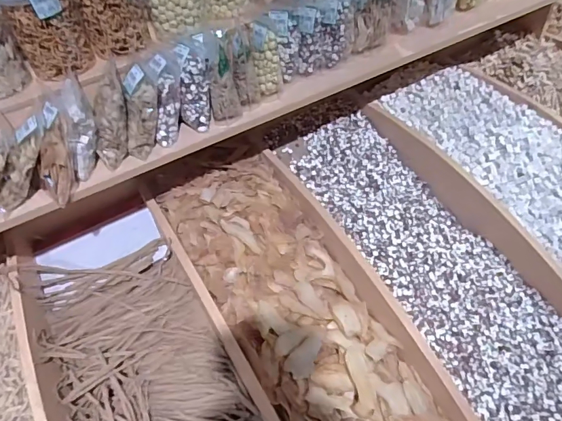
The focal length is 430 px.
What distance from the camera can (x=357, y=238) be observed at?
78.9 centimetres

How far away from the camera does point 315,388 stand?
2.090ft

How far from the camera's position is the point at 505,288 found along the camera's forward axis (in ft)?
2.41

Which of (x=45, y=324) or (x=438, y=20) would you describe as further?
(x=438, y=20)

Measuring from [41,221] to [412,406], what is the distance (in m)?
0.69

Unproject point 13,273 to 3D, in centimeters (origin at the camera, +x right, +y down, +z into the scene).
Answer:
(-41.7, 9.8, 66.7)

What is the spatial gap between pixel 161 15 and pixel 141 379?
53.0 centimetres

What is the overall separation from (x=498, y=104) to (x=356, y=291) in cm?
51.0

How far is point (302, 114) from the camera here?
93.3 cm

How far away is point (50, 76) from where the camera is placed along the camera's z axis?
602 millimetres

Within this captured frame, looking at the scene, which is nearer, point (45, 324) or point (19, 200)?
point (19, 200)

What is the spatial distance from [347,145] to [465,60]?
1.440 feet

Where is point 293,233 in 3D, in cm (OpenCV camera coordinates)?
(2.2, 4.1, 75.2)

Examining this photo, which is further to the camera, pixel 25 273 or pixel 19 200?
pixel 25 273

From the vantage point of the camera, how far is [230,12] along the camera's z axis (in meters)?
0.69

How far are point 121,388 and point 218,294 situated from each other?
19.4cm

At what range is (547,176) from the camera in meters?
0.78

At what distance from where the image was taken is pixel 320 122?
921 mm

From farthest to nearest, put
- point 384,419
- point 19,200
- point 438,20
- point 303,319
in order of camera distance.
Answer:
1. point 438,20
2. point 303,319
3. point 384,419
4. point 19,200

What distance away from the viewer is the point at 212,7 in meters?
0.69

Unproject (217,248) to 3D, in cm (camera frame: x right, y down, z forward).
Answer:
(-11.0, 6.6, 74.0)

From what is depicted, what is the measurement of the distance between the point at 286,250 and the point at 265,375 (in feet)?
0.69

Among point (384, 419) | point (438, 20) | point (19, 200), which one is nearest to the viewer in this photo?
point (19, 200)
